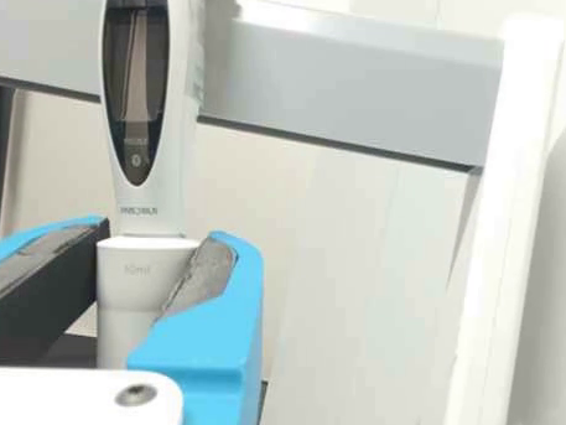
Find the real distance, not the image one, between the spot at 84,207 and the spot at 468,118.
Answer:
98.2 cm
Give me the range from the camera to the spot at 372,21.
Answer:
20.7 cm
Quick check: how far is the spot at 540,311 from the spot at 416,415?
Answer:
9.8 cm
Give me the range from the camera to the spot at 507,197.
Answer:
19.0 cm
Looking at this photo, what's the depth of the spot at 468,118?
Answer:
19.9 cm
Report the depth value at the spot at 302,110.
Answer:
20.7 cm
